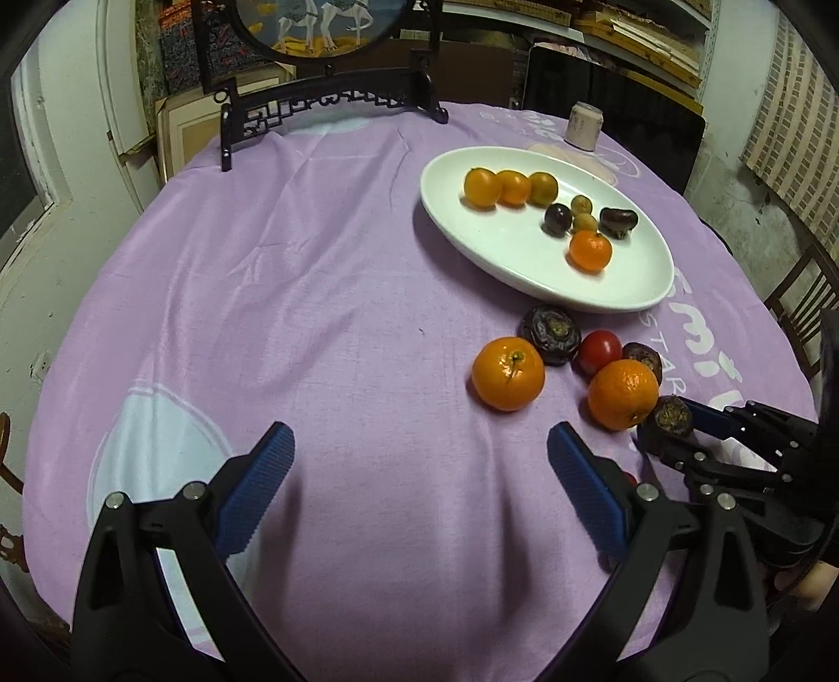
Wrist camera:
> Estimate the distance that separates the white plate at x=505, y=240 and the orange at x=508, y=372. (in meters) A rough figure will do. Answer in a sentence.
Measured point to point, the white plate at x=505, y=240 and the orange at x=508, y=372 are 0.15 meters apart.
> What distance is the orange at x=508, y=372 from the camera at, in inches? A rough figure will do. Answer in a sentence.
The camera sees the orange at x=508, y=372 at a depth of 6 inches.
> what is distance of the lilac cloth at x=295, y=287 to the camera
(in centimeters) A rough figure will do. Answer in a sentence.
Measured from the camera, the lilac cloth at x=295, y=287 is 22 centimeters away.
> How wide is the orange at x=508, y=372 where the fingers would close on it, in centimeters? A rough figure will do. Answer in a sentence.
The width of the orange at x=508, y=372 is 4 centimeters.
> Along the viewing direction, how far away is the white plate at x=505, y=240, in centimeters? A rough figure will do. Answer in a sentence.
The white plate at x=505, y=240 has a depth from the camera of 26 centimeters.
